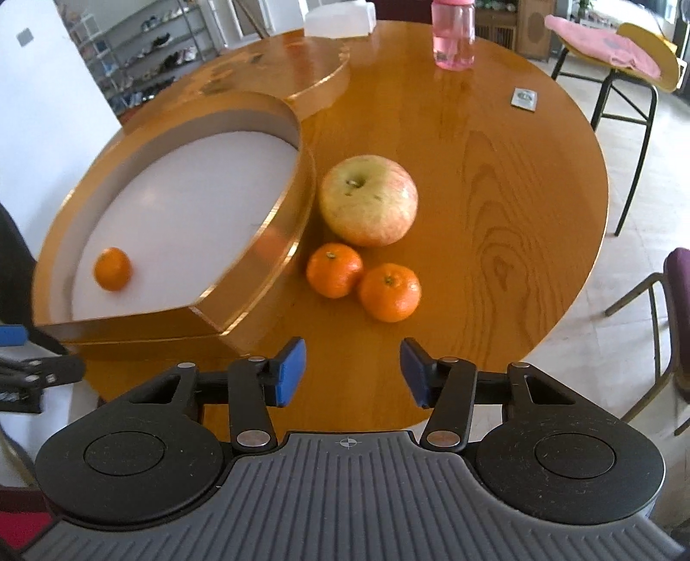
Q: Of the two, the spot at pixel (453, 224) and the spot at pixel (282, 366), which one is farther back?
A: the spot at pixel (453, 224)
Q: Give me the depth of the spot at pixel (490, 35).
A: approximately 1.886 meters
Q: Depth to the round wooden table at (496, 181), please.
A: approximately 0.308 meters
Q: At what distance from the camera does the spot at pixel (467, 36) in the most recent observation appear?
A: approximately 0.398 meters
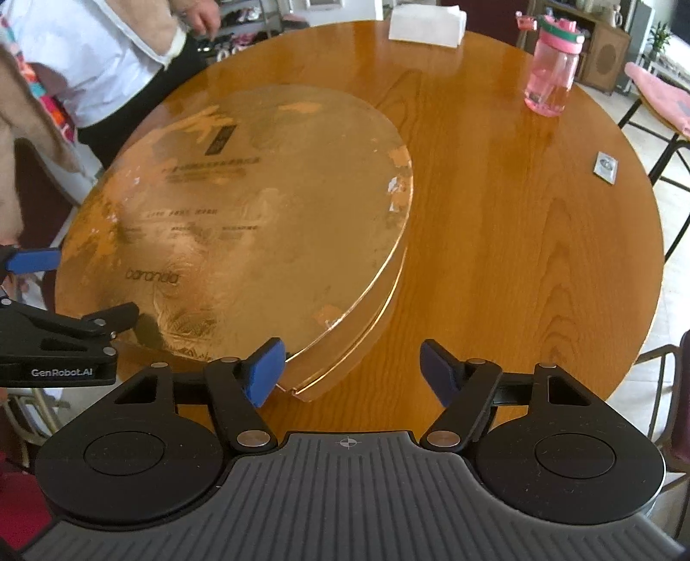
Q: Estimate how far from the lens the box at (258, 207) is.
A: approximately 0.221 meters
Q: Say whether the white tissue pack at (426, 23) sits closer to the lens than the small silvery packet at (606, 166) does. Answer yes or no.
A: no
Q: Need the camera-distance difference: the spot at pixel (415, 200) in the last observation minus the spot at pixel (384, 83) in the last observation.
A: approximately -0.128 meters
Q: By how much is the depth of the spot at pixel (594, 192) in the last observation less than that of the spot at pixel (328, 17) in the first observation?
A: 0.241 meters
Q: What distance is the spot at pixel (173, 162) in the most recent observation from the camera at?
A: approximately 0.264 meters
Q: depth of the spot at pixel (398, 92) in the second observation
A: approximately 0.452 meters
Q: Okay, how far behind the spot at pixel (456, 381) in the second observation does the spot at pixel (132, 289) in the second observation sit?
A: approximately 0.103 meters
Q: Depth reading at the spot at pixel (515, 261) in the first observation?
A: approximately 0.258 meters
